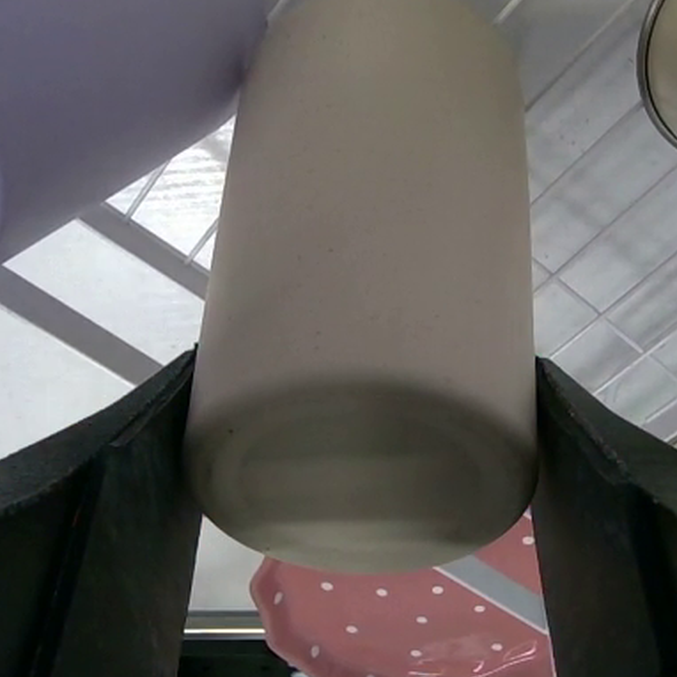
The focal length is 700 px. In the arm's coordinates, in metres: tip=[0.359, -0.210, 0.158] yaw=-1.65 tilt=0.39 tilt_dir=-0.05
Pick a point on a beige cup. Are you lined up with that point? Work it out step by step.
Beige cup: pixel (362, 419)
Spot straight below the gripper: (374, 368)
Gap right in the picture ≈ 0.001 m
Gap up in the picture ≈ 0.018 m, after correcting for the viewing angle (in raw pixels, the point is below the landing spot)
Picture right, in the arm's axes = (cos(yaw), sin(yaw)) = (cos(-1.65), sin(-1.65)) = (-0.079, -0.997)
Picture up, in the arm's axes = (-sin(yaw), cos(yaw)) = (0.997, -0.079)
Move = gap right * picture right + gap up * picture up = 0.001 * (-0.079, -0.997) + 0.018 * (0.997, -0.079) = (0.018, -0.002) m
Target = tip + move = (0.359, -0.210) + (0.018, -0.002) = (0.377, -0.212) m
Length of the move = sqrt(0.018^2 + (-0.002)^2) = 0.018 m
Lined up (within 0.02 m)? 0.018 < 0.02, so yes
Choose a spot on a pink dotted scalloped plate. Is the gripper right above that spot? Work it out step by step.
Pink dotted scalloped plate: pixel (397, 640)
Spot straight below the gripper: (374, 368)
Gap right in the picture ≈ 0.002 m
Gap up in the picture ≈ -0.304 m
Picture right, in the arm's axes = (cos(yaw), sin(yaw)) = (cos(-1.65), sin(-1.65)) = (-0.079, -0.997)
Picture up, in the arm's axes = (-sin(yaw), cos(yaw)) = (0.997, -0.079)
Move = gap right * picture right + gap up * picture up = 0.002 * (-0.079, -0.997) + (-0.304) * (0.997, -0.079) = (-0.303, 0.022) m
Target = tip + move = (0.359, -0.210) + (-0.303, 0.022) = (0.056, -0.188) m
Length of the move = sqrt((-0.303)^2 + 0.022^2) = 0.304 m
Lined up (within 0.02 m)? 0.304 >= 0.02, so no
